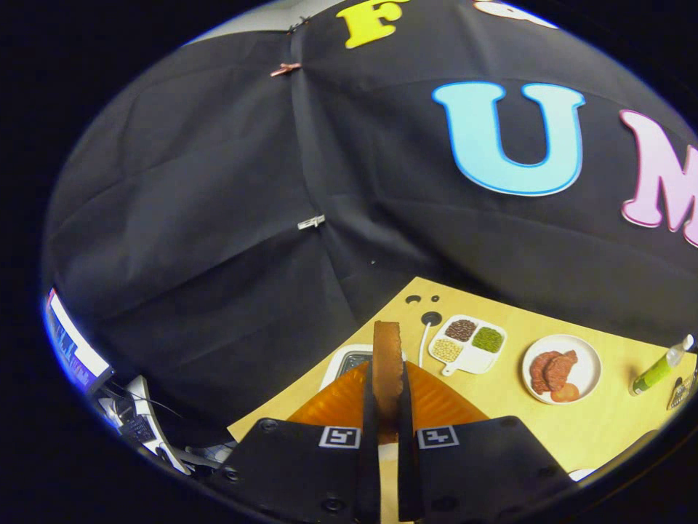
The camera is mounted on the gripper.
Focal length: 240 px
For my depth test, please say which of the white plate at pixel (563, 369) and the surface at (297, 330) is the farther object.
the surface at (297, 330)
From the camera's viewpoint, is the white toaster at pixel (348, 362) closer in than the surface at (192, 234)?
yes
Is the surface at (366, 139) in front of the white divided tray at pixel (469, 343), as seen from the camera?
no
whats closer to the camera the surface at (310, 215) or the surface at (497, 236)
the surface at (497, 236)
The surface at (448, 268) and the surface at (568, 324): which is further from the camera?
the surface at (448, 268)
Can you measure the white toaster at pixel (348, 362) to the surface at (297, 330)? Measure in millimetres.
roughly 650 mm
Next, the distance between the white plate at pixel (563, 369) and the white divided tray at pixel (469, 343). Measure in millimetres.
roughly 235 mm
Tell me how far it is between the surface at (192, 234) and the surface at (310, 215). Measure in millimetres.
roughly 458 mm
